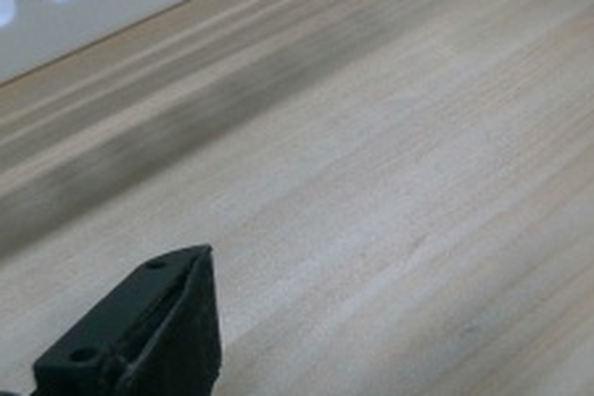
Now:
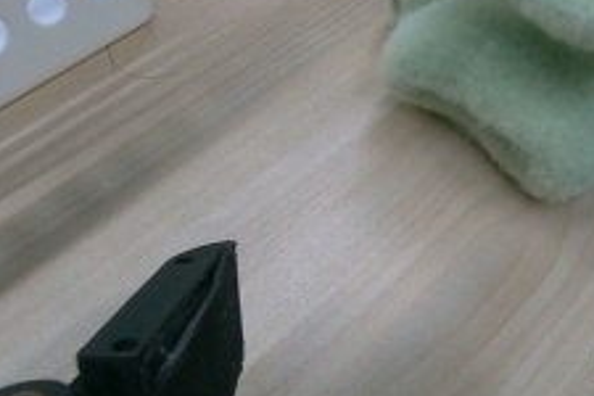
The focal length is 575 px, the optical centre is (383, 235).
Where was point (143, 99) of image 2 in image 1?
out of view
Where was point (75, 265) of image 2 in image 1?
[284, 122]
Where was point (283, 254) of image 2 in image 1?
[464, 135]
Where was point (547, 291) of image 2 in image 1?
out of view
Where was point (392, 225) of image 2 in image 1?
[559, 122]
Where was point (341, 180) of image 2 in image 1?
[513, 80]
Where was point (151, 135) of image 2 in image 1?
[344, 24]
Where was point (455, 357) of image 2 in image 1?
out of view
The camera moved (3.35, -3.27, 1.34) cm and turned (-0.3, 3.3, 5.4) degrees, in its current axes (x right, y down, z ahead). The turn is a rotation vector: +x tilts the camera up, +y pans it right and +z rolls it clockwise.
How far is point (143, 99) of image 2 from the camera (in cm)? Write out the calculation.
Match in image 1: out of view, so can't triangulate
Depth ≈ 15.1 cm
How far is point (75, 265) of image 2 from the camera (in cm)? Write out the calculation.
Match in image 1: (284, 122)
Lens distortion: small
Corrected for the turn = (284, 122) rotated by (0.3, -3.3, -5.4) degrees = (239, 129)
Shift in x = 239 - 75 = 164 px
Pixels from centre = 239 - 383 = -144 px
Depth = (focal length * move right - pixels from centre * move ahead) / shift = (575 * 3.35 - (-144) * 1.34) / 164 = (1926.25 - (-192.96)) / 164 = 2119.21 / 164 = 12.9 cm
